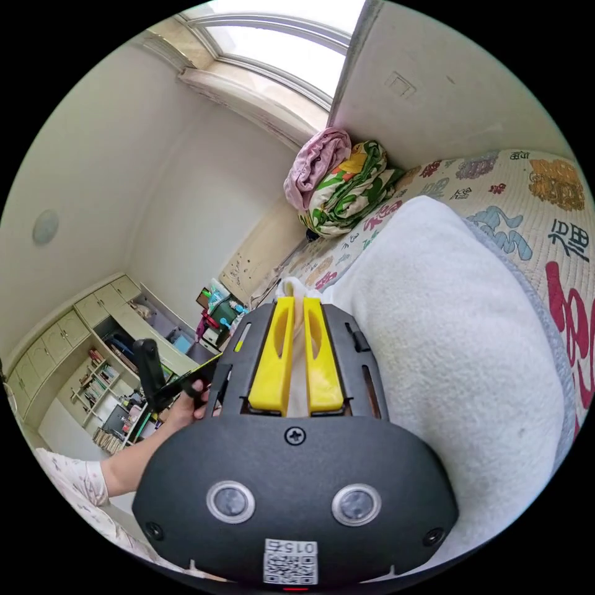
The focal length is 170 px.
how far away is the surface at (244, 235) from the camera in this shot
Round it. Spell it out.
Nine feet.
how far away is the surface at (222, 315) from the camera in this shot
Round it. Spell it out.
Ten feet.
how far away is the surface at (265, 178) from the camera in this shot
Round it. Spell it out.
Seven feet.
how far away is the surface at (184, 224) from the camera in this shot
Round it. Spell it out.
Eight feet.
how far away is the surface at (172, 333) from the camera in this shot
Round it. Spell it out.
Eleven feet.
